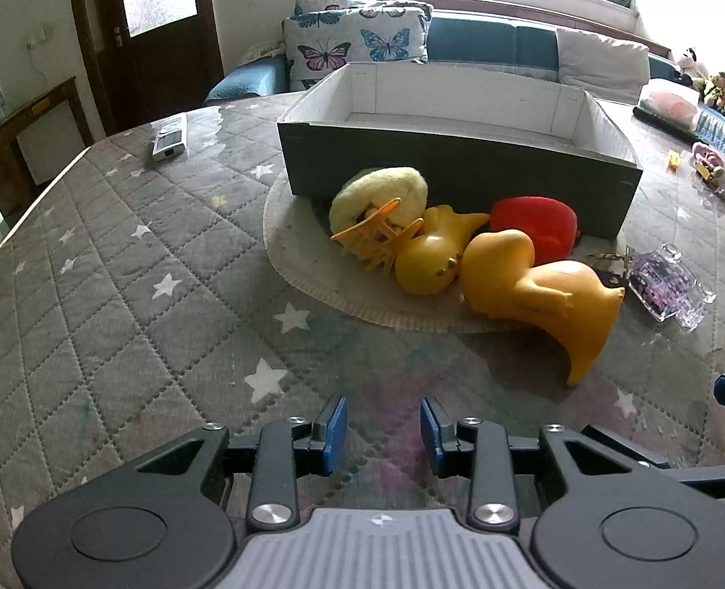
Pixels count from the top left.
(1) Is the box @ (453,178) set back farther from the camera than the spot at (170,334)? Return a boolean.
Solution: true
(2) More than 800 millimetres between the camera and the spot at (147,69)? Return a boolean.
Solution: true
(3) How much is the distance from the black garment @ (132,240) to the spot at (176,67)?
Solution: can't see any black garment
